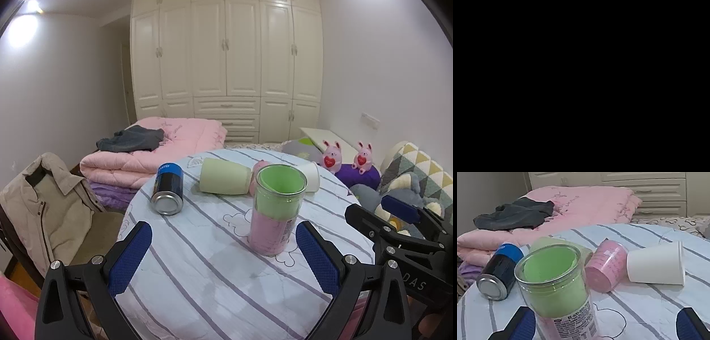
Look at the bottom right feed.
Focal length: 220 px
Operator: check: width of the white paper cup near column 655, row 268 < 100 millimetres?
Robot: Yes.
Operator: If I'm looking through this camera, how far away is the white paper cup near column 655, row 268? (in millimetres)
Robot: 327 millimetres from the camera.
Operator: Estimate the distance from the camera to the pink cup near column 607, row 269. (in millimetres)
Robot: 342 millimetres.
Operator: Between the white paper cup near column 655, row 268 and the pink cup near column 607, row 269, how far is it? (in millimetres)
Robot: They're about 74 millimetres apart.
